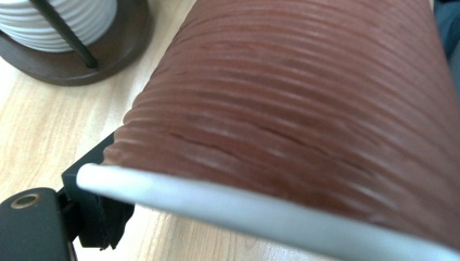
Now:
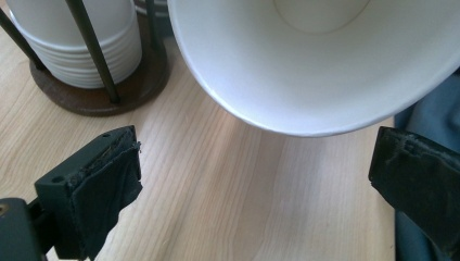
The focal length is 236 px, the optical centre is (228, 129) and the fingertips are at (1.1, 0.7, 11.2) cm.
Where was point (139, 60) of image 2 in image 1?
[114, 9]
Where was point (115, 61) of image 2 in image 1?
[77, 15]
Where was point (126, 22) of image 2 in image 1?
out of view
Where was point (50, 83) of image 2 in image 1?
[13, 50]
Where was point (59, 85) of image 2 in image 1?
[24, 51]
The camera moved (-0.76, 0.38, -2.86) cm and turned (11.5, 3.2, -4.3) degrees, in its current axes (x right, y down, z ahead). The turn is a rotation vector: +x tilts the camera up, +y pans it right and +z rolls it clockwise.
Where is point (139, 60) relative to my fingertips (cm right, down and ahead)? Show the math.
In image 1: (114, 9)
Lens distortion: small
With the camera's turn undone = (114, 9) rotated by (-11.5, -3.2, 4.3) degrees = (114, 53)
Parallax in x = 114 - 139 = -25 px
Pixels from centre = 114 - 228 = -114 px
Depth = (focal length · move right - pixels from centre · move ahead) / parallax = (236 · (-0.76) - (-114) · (-2.86)) / (-25) = (-179.36 - 326.04) / (-25) = -505.4 / (-25) = 20.2 cm
Right of the camera = (x - centre x) · depth / focal length = (139 - 228) · 20.2 / 236 = -7.6 cm
Down from the camera = (y - centre y) · depth / focal length = (60 - 129) · 20.2 / 236 = -5.9 cm
From the fingertips = (right, down, depth) - fingertips = (-7.6, -5.9, 20.2) - (1.1, 0.7, 11.2) = (-8.7, -6.6, 9.0) cm
Would the fingertips close on that exact spot? no
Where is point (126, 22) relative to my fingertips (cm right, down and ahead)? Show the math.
In image 1: out of view, so can't triangulate
Depth by eye ≈ 16.1 cm
Right of the camera ≈ -7.1 cm
Down from the camera ≈ -7.4 cm
From the fingertips = (right, down, depth) - fingertips = (-7.1, -7.4, 16.1) - (1.1, 0.7, 11.2) = (-8.2, -8.1, 4.9) cm
Would the fingertips close on that exact spot? no
